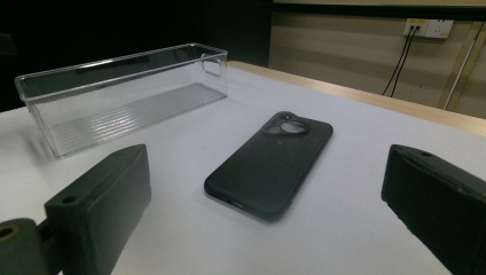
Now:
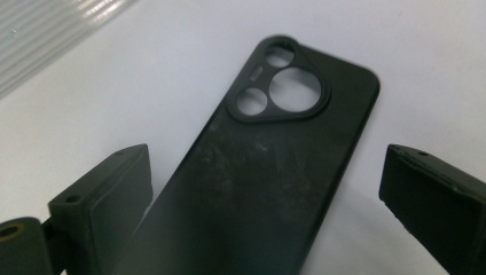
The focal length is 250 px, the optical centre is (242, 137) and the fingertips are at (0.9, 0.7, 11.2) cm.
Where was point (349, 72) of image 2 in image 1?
[317, 122]
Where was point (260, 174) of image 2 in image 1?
[278, 149]
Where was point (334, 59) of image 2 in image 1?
[310, 119]
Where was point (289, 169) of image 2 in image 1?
[292, 148]
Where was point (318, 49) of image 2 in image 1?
[303, 115]
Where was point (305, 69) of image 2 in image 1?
[297, 121]
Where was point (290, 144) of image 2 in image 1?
[292, 142]
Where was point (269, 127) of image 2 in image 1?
[282, 137]
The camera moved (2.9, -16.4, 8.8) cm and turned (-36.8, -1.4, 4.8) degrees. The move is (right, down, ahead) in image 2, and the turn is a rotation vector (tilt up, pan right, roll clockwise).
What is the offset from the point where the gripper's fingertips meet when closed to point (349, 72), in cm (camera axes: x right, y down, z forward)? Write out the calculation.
In image 1: (317, 122)
Lens distortion: small
Corrected for the turn = (317, 122) rotated by (36.8, 1.4, -4.8) degrees = (339, -86)
Disparity in y = -86 - 72 = -158 px
Pixels from centre = -86 - 137 = -223 px
Depth = (focal length · move down - pixels from centre · move ahead) / disparity = (250 · (-16.4) - (-223) · 8.8) / (-158) = (-4100 - (-1962.4)) / (-158) = -2137.6 / (-158) = 13.5 cm
Right of the camera = (x - centre x) · depth / focal length = (349 - 242) · 13.5 / 250 = 5.8 cm
Down from the camera = (y - centre y) · depth / focal length = (72 - 137) · 13.5 / 250 = -3.5 cm
Offset = (right, down, depth) - fingertips = (5.8, -3.5, 13.5) - (0.9, 0.7, 11.2) = (4.9, -4.2, 2.3) cm
If I closed now, would that point be between the fingertips? no
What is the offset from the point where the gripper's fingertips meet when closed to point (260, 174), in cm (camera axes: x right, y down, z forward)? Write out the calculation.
In image 1: (278, 149)
Lens distortion: small
Corrected for the turn = (278, 149) rotated by (36.8, 1.4, -4.8) degrees = (286, -37)
Disparity in y = -37 - 174 = -211 px
Pixels from centre = -37 - 137 = -174 px
Depth = (focal length · move down - pixels from centre · move ahead) / disparity = (250 · (-16.4) - (-174) · 8.8) / (-211) = (-4100 - (-1531.2)) / (-211) = -2568.8 / (-211) = 12.2 cm
Right of the camera = (x - centre x) · depth / focal length = (260 - 242) · 12.2 / 250 = 0.9 cm
Down from the camera = (y - centre y) · depth / focal length = (174 - 137) · 12.2 / 250 = 1.8 cm
Offset = (right, down, depth) - fingertips = (0.9, 1.8, 12.2) - (0.9, 0.7, 11.2) = (0.0, 1.1, 1.0) cm
If I closed now, would that point be between the fingertips? maybe
